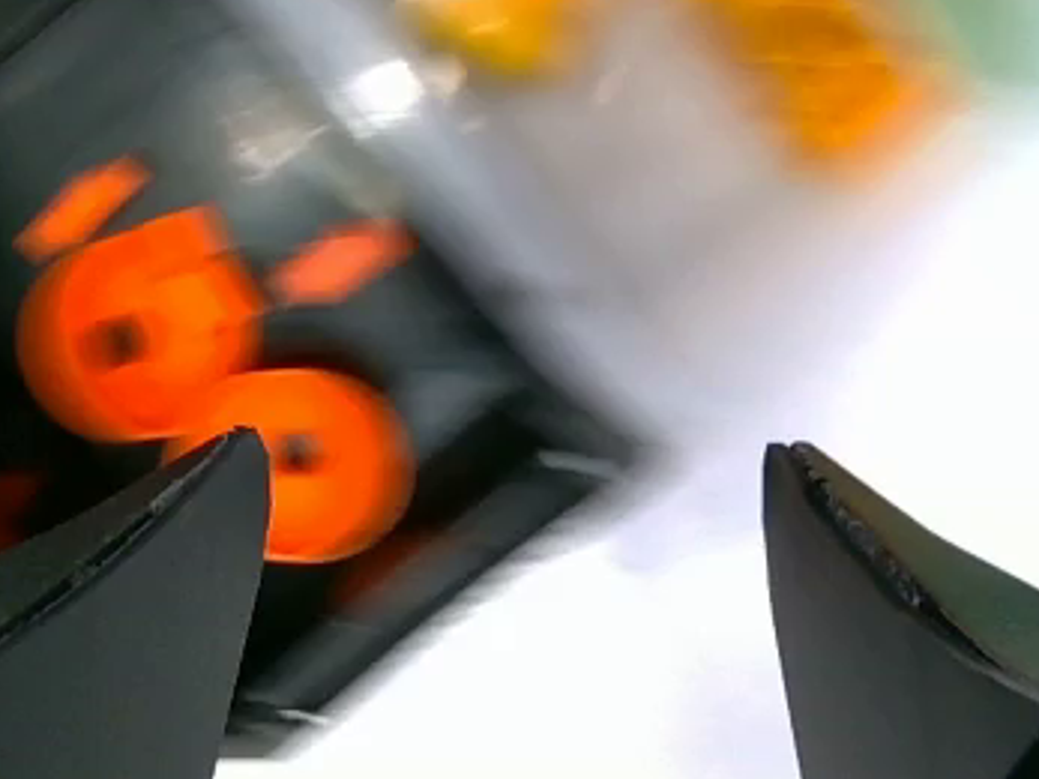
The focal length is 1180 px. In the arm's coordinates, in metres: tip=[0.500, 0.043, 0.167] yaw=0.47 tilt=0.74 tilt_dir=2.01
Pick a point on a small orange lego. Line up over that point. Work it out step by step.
Small orange lego: at (839, 88)
Where the gripper would land: (520, 358)
Gap right in the picture ≈ 0.067 m
Gap up in the picture ≈ 0.053 m
Picture right, in the arm's axes = (cos(yaw), sin(yaw)) = (cos(0.47), sin(0.47)) = (0.892, 0.453)
Picture up, in the arm's axes = (-sin(yaw), cos(yaw)) = (-0.453, 0.892)
Move = gap right × picture right + gap up × picture up = 0.067 × (0.892, 0.453) + 0.053 × (-0.453, 0.892) = (0.036, 0.078) m
New position = tip + move = (0.500, 0.043) + (0.036, 0.078) = (0.536, 0.121) m
Length of the move = √(0.036² + 0.078²) = 0.086 m
Lined up before moving (within 0.02 m)? 0.086 ≥ 0.02, so no
